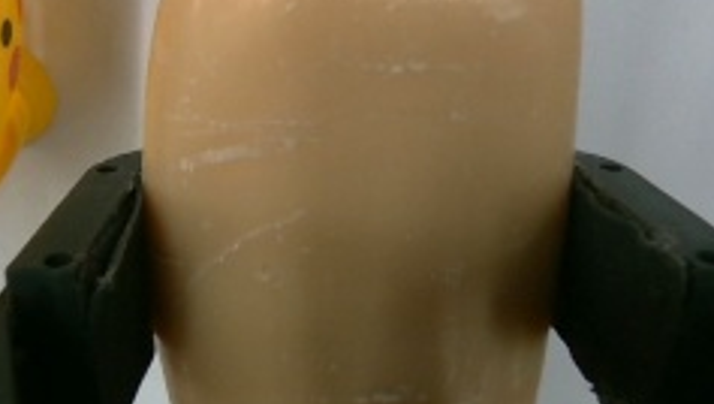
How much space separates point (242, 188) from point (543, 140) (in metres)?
0.037

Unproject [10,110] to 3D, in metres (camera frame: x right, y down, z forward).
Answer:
(-0.077, -0.020, 0.137)

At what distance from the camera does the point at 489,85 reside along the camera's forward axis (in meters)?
0.075

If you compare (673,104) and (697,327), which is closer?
(697,327)

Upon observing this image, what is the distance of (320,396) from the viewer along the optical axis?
0.271ft

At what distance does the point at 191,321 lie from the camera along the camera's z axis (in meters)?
0.084

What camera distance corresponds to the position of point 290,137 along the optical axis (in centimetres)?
7.3

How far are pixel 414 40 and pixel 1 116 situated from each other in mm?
103

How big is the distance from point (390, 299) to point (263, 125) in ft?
0.084

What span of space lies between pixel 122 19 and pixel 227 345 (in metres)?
0.119

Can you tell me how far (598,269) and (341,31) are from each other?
4.5cm

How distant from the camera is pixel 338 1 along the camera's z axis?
0.069 metres

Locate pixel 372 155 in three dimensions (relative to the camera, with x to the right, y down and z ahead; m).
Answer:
(0.002, -0.005, 0.074)

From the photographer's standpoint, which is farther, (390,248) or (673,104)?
(673,104)

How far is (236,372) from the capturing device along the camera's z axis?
0.274 ft

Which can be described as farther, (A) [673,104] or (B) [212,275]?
(A) [673,104]

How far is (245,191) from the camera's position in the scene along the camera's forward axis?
0.076m

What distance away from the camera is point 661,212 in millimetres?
82

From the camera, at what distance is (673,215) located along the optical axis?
0.081 meters

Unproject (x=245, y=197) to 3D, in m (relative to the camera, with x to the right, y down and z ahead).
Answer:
(-0.013, -0.001, 0.076)
